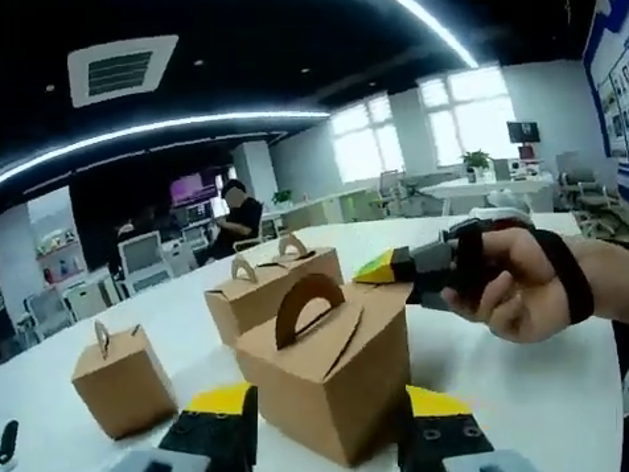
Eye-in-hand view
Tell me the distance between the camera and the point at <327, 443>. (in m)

Judging by eye, the point at <327, 443> is 0.15 meters from the camera.

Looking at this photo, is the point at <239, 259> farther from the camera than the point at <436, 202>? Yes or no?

no

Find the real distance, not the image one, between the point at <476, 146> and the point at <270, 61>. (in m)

distance from the point at <476, 146> to the point at <270, 61> is roughly 3.44 meters

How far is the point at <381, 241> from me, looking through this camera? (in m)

The range from the camera to the point at <381, 241> is 0.76 meters.

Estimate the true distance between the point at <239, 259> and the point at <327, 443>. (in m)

The vector from the point at <239, 259> to the point at <327, 443> has a length of 0.26 meters.

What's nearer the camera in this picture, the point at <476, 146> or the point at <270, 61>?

When the point at <476, 146> and the point at <270, 61> are compared by distance to the camera, the closer is the point at <270, 61>.

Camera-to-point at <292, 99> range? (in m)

Seen from the camera, the point at <292, 99> lies at a depth of 4.42 meters.

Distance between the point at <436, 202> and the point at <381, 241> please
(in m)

Measured point to point, the point at <436, 202> and the point at <381, 241> are 4.26 meters apart.

